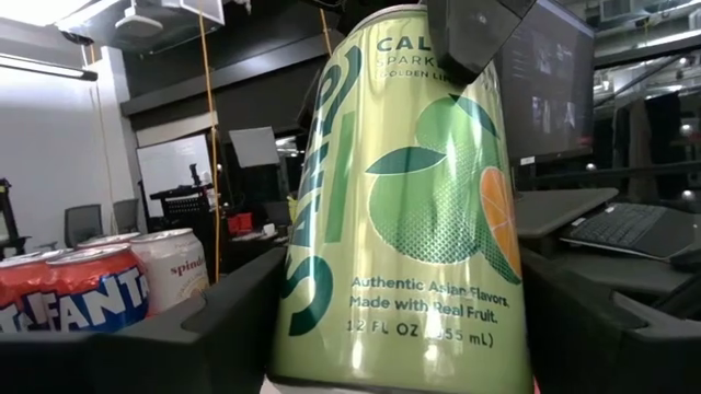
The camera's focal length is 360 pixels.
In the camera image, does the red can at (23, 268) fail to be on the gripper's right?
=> yes
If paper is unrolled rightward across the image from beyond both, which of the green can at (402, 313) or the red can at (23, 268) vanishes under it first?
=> the red can
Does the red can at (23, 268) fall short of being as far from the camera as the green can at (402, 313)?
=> no
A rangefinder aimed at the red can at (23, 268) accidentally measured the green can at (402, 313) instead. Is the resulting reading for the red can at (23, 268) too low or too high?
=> too low
